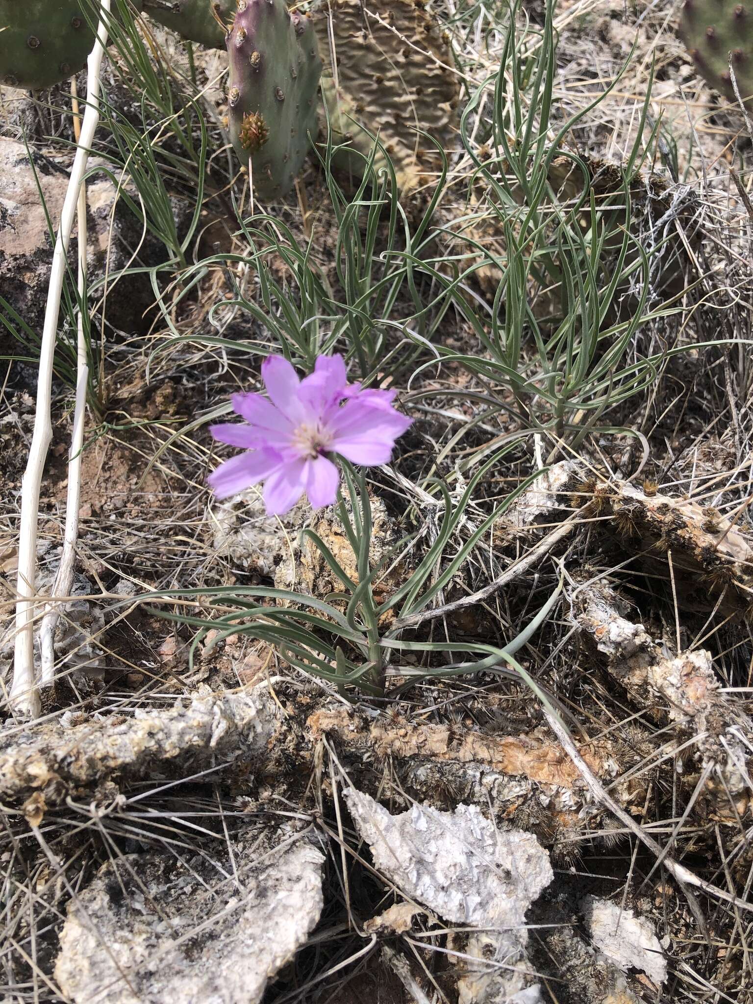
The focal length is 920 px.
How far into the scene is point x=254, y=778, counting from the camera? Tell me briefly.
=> Around 23.2cm.
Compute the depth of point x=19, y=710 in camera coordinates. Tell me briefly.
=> Close to 24.3cm.
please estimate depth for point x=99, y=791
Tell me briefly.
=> It's 21.3cm away.
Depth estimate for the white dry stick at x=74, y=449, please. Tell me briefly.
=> 29.7cm.
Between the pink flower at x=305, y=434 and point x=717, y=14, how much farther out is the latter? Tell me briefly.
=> Close to 16.1cm.
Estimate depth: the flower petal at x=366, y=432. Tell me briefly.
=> I'd say 19.7cm.
